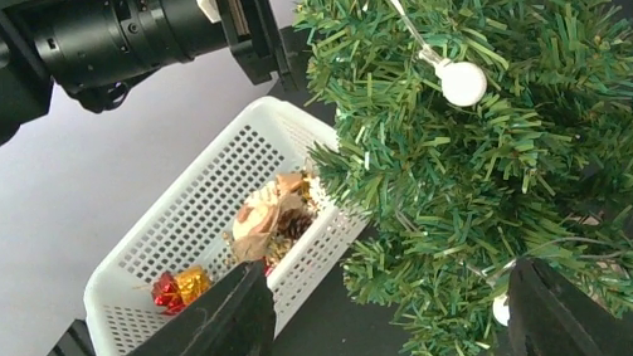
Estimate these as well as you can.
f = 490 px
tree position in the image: (483, 123)
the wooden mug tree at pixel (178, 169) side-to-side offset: Wooden mug tree not found.
